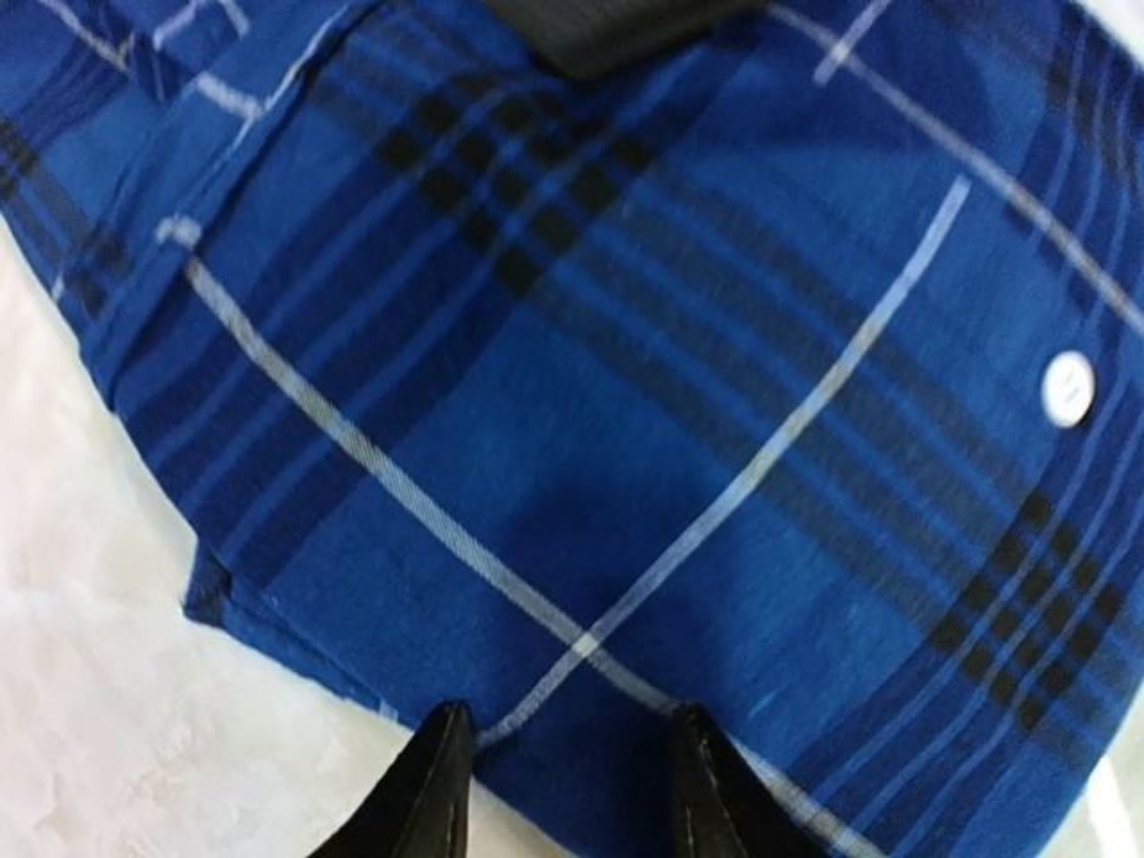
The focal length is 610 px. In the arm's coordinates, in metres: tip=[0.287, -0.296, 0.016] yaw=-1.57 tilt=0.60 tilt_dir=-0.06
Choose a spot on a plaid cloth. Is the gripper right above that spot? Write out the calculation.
Plaid cloth: pixel (574, 410)
Spot straight below the gripper: (569, 734)
Offset right in the image ≈ 0.000 m
Offset up in the image ≈ 0.052 m
Image right, in the arm's axes = (cos(yaw), sin(yaw)) = (cos(-1.57), sin(-1.57)) = (0.001, -1.000)
Image up, in the arm's axes = (-sin(yaw), cos(yaw)) = (1.000, 0.001)
Move = offset right · image right + offset up · image up = 0.000 · (0.001, -1.000) + 0.052 · (1.000, 0.001) = (0.052, 0.000) m
Target = tip + move = (0.287, -0.296) + (0.052, 0.000) = (0.339, -0.296) m
Distance to move = √(0.052² + 0.000²) = 0.052 m
Lined up (within 0.02 m)? 0.052 ≥ 0.02, so no
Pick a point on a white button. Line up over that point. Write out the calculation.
White button: pixel (1069, 379)
Spot straight below the gripper: (569, 734)
Offset right in the image ≈ 0.091 m
Offset up in the image ≈ 0.057 m
Image right, in the arm's axes = (cos(yaw), sin(yaw)) = (cos(-1.57), sin(-1.57)) = (0.001, -1.000)
Image up, in the arm's axes = (-sin(yaw), cos(yaw)) = (1.000, 0.001)
Move = offset right · image right + offset up · image up = 0.091 · (0.001, -1.000) + 0.057 · (1.000, 0.001) = (0.057, -0.091) m
Target = tip + move = (0.287, -0.296) + (0.057, -0.091) = (0.344, -0.387) m
Distance to move = √(0.057² + (-0.091)²) = 0.107 m
Lined up already (within 0.02 m)? 0.107 ≥ 0.02, so no
